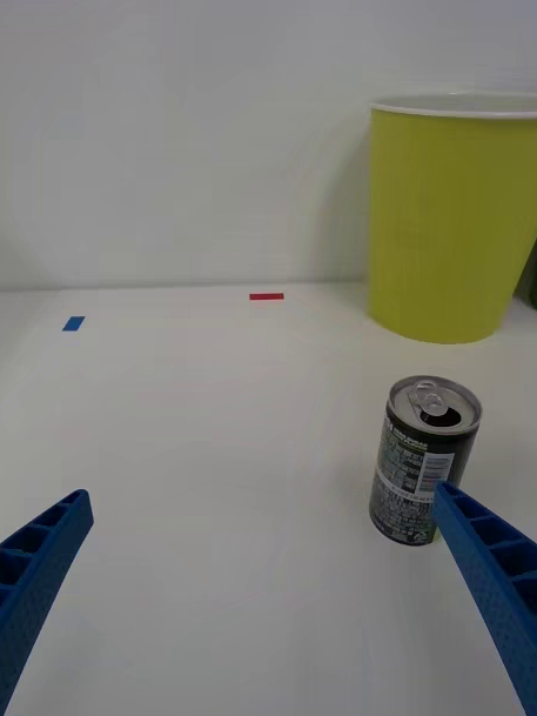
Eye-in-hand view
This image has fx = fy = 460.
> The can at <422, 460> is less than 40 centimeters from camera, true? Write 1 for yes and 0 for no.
1
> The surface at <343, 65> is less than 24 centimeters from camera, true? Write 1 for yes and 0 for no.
0
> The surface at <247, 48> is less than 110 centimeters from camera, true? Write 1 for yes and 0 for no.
1
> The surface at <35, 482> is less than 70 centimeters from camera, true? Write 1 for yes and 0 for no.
1
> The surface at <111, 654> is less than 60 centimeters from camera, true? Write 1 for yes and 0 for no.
1
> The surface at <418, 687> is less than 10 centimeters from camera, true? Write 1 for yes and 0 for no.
0
